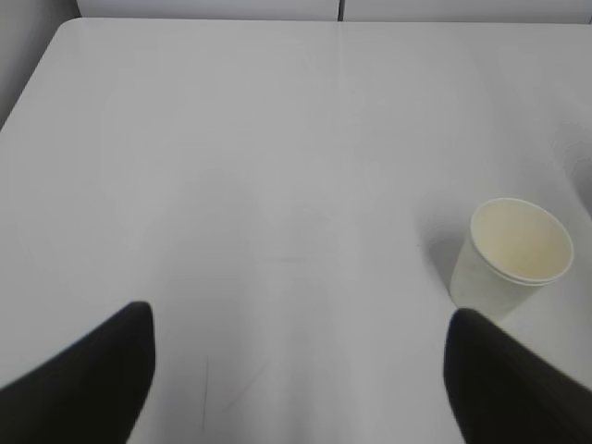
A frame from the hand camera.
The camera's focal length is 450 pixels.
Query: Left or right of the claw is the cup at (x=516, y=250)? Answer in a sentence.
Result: For alignment with the cup at (x=516, y=250), the direction of travel is right.
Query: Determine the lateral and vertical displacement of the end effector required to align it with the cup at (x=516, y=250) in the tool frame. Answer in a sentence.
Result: Aligning the claw with the cup at (x=516, y=250) in gripper coordinates takes 7 inches to the right and 4 inches down.
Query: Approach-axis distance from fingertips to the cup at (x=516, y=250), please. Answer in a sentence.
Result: Along the tool axis, the cup at (x=516, y=250) sits beyond the tool tip by 10 inches.
